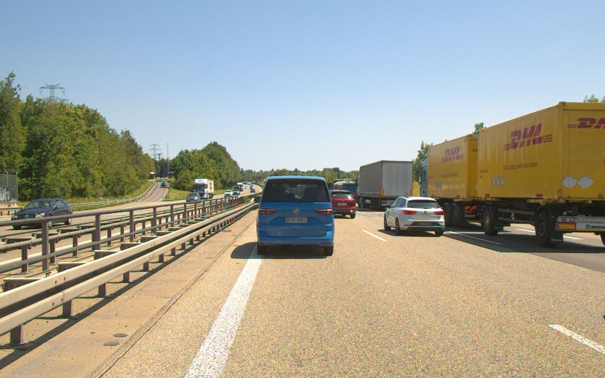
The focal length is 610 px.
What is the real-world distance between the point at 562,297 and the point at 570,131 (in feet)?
30.5

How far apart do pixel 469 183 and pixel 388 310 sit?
19092 mm

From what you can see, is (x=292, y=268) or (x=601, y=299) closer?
(x=601, y=299)

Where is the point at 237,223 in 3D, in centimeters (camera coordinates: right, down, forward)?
(-305, 153, 2849)

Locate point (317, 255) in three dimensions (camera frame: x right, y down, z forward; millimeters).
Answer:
(377, 1552, 14843)

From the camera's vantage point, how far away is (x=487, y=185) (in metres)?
23.7

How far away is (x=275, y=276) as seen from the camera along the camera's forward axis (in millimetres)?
11192

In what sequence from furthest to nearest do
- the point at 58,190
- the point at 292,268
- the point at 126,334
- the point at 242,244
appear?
1. the point at 58,190
2. the point at 242,244
3. the point at 292,268
4. the point at 126,334

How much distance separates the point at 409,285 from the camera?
10289 mm

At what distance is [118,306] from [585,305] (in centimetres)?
649

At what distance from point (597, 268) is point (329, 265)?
5.76 metres

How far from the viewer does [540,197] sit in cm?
1866

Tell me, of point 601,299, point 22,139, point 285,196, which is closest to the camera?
point 601,299

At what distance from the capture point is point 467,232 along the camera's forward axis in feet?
82.0

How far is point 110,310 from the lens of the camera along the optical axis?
7518 mm

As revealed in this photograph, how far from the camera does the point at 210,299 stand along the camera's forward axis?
8803 mm

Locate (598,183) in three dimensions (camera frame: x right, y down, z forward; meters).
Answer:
(8.38, -0.16, 17.24)

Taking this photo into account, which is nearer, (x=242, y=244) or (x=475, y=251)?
(x=475, y=251)

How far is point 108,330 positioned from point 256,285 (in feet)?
12.5

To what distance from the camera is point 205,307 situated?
8.13 m

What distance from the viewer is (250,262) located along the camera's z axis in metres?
13.4

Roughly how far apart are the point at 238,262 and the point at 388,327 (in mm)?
6863

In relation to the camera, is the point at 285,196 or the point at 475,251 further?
the point at 475,251
